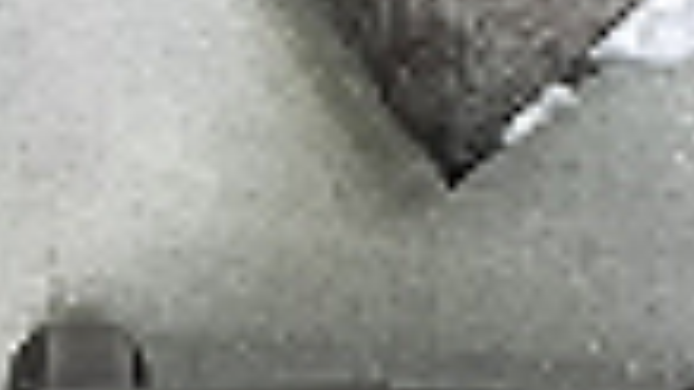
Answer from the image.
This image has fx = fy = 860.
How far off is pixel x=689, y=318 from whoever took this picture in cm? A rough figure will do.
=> Somewhere near 83 centimeters.
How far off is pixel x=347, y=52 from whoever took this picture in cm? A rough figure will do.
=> Somewhere near 68 centimeters.
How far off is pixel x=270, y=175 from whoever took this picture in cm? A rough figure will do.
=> Somewhere near 66 centimeters.
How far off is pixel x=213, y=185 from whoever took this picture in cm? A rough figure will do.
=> Somewhere near 65 centimeters.
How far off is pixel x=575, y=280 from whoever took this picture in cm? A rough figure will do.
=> Somewhere near 77 centimeters.
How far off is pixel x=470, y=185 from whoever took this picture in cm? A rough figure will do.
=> Somewhere near 73 centimeters.
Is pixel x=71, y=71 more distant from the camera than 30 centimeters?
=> Yes.
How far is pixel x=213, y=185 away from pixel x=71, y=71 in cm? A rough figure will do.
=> roughly 13 centimeters
